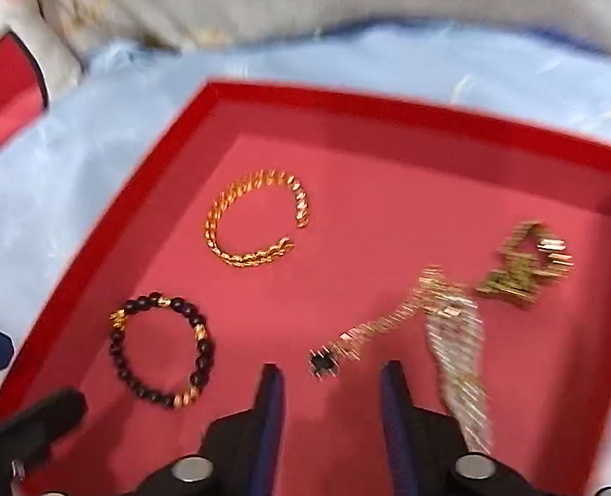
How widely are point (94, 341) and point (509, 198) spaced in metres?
0.232

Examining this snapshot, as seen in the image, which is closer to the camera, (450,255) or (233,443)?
(233,443)

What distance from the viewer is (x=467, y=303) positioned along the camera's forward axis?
19.5cm

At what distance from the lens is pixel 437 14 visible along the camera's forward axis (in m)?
0.288

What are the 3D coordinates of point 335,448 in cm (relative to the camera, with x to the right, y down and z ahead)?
(1.2, 8.3, 18.2)

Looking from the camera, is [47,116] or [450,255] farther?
[47,116]

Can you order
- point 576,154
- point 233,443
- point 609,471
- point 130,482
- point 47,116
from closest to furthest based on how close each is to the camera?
point 233,443 → point 609,471 → point 576,154 → point 130,482 → point 47,116

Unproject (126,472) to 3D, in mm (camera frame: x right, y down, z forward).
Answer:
(-89, 108, 200)

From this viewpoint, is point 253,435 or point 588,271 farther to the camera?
point 588,271

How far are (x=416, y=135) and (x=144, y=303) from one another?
0.547 ft

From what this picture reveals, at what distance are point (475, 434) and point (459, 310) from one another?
0.179 ft

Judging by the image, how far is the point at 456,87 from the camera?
0.831ft

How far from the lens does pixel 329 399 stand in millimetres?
194

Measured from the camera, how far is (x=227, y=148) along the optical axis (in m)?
0.294

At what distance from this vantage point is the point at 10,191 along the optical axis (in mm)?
367

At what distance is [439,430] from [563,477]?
103mm

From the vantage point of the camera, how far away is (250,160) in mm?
282

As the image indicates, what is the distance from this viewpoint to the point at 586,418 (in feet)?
0.500

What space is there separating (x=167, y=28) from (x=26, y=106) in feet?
0.527

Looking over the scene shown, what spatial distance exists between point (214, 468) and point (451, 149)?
0.603 feet

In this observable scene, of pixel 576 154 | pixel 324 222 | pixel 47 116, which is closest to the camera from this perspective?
pixel 576 154

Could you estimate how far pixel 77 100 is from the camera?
1.277 feet

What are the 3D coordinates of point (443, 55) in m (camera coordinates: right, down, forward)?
(0.087, -0.123, 0.274)
